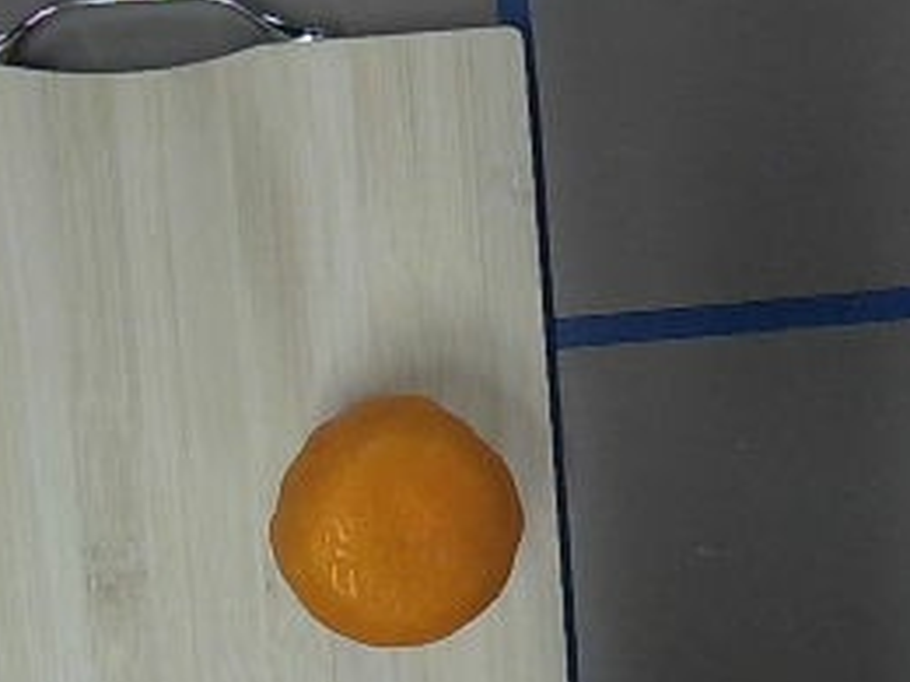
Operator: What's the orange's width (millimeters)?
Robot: about 69 mm
